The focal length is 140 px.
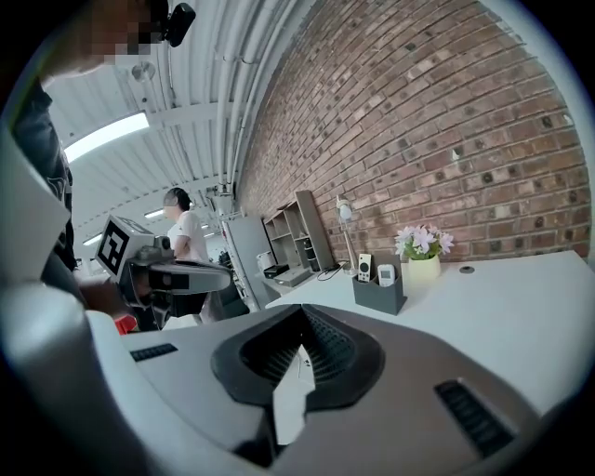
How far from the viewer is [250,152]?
1.864 m

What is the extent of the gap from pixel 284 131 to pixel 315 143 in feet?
1.462

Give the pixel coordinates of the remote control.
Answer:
(364, 268)

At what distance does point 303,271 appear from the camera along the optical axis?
1.005 metres

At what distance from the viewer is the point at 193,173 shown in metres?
2.456

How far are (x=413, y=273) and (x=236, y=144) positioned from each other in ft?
7.945

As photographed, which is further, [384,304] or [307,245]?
[307,245]

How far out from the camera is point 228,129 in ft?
5.129

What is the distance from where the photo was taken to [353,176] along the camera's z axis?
2.293 ft

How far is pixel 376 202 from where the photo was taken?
2.115ft

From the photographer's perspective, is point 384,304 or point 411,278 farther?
point 411,278

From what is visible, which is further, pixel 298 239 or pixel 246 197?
pixel 246 197

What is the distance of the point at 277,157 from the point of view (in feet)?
4.202

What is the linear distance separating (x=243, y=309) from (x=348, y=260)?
132.1 cm

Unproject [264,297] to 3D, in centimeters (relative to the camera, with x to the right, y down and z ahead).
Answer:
(-52.9, 88.3, 192.6)

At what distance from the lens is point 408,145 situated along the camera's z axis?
16.69 inches

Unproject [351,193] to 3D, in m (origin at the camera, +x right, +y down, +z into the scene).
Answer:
(0.288, -0.242, 0.750)

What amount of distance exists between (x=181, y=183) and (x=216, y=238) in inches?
66.70
